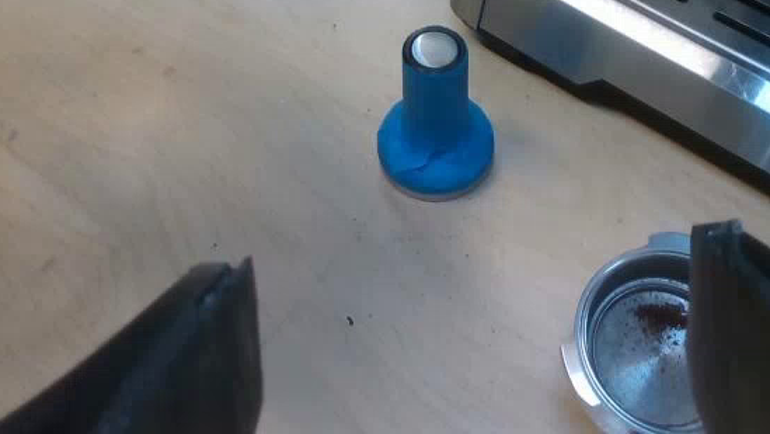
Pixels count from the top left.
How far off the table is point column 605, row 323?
5.1 centimeters
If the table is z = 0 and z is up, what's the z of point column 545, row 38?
3.2 centimeters
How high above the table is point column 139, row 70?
0.0 centimeters
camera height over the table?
31.7 centimeters
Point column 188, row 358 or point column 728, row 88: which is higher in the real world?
point column 188, row 358
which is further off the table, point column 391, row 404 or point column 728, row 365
point column 728, row 365
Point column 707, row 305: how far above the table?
21.6 centimeters
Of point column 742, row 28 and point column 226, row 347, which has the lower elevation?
point column 742, row 28
